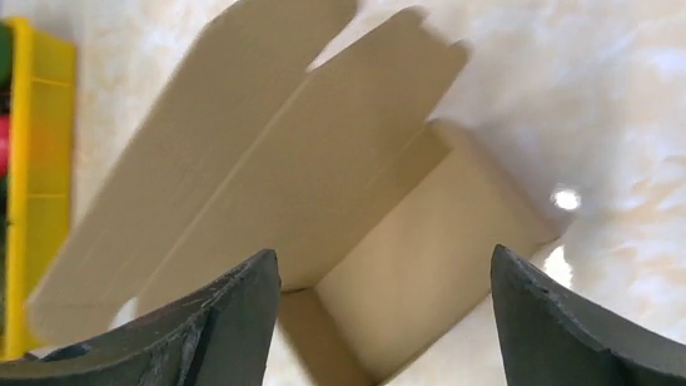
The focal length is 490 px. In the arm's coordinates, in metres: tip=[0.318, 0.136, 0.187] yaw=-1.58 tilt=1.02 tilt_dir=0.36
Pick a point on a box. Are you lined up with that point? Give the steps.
Box: pixel (382, 207)
Spot straight below the gripper: (531, 236)
Gap right in the picture ≈ -0.098 m
Gap up in the picture ≈ 0.017 m
Picture right, in the arm's axes = (cos(yaw), sin(yaw)) = (cos(-1.58), sin(-1.58)) = (-0.009, -1.000)
Picture up, in the arm's axes = (-sin(yaw), cos(yaw)) = (1.000, -0.009)
Move = gap right * picture right + gap up * picture up = -0.098 * (-0.009, -1.000) + 0.017 * (1.000, -0.009) = (0.018, 0.098) m
New position = tip + move = (0.318, 0.136) + (0.018, 0.098) = (0.336, 0.234) m
Distance to move = sqrt(0.018^2 + 0.098^2) = 0.100 m
Lined up (within 0.02 m)? 0.100 >= 0.02, so no
